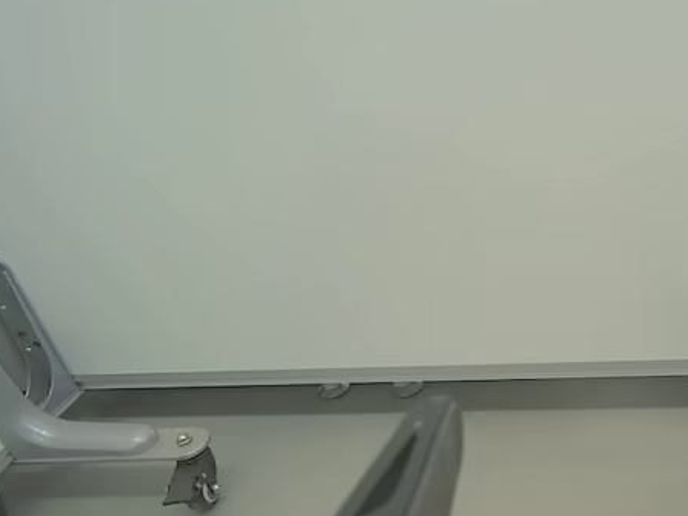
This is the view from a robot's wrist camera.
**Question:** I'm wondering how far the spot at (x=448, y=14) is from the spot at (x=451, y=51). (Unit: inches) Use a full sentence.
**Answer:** The spot at (x=451, y=51) and the spot at (x=448, y=14) are 1.2 in apart.

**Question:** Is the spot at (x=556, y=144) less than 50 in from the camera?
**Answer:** yep

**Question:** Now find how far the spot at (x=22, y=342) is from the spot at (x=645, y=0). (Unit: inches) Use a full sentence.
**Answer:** Going straight from the spot at (x=645, y=0) to the spot at (x=22, y=342) covers 30.5 in.

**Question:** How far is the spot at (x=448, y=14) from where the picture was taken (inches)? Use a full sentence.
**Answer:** Measured from the camera, the spot at (x=448, y=14) is 26.3 in away.

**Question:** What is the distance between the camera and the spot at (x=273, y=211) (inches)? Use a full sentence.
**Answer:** The scene depth at the spot at (x=273, y=211) is 32.2 in.

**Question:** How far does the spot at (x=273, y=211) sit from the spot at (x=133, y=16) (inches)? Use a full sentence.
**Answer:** The real-world distance between the spot at (x=133, y=16) and the spot at (x=273, y=211) is approximately 7.9 in.

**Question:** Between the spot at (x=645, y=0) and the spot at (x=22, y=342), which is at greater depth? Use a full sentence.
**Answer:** Comparing the spot at (x=645, y=0) with the spot at (x=22, y=342), the object at greater depth is the spot at (x=22, y=342).

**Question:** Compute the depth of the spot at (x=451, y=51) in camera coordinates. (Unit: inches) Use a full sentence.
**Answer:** The camera is separated from the spot at (x=451, y=51) by 26.9 in.

